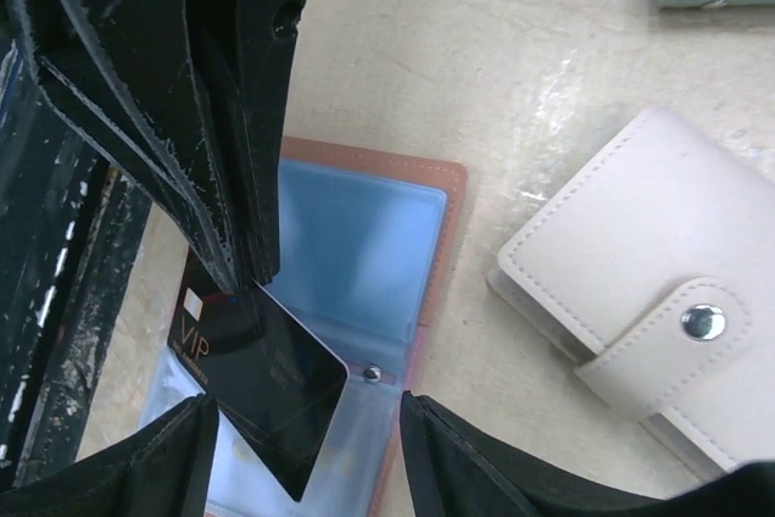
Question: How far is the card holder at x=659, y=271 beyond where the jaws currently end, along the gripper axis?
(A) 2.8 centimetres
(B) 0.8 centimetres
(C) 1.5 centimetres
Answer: A

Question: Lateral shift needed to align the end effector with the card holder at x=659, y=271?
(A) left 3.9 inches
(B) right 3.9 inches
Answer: B

